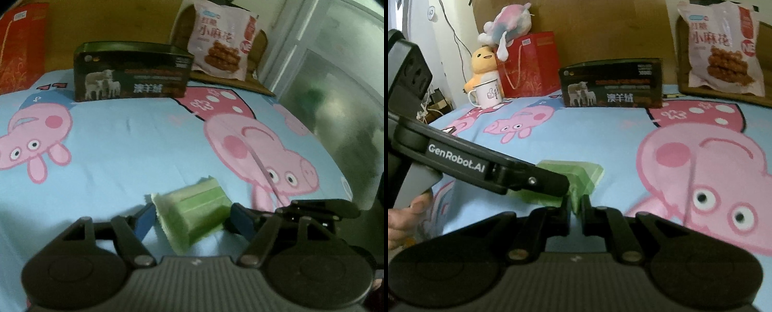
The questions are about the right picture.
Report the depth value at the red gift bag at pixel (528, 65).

~51.1 cm.

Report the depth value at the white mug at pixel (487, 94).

~54.4 cm.

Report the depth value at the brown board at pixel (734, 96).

~29.8 cm.

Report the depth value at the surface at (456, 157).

~9.6 cm.

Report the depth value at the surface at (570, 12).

~47.1 cm.

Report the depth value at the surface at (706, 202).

~13.9 cm.

